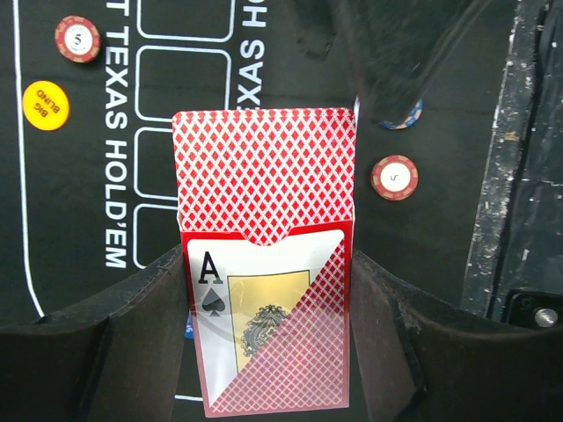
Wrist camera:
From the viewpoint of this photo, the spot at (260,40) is 32.7 centimeters away.
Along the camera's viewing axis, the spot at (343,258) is 13.1 centimeters out.
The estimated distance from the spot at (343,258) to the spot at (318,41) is 10.2 centimeters.
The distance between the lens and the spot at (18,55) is 34.6 centimeters.
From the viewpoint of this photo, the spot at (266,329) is 13.9 centimeters away.
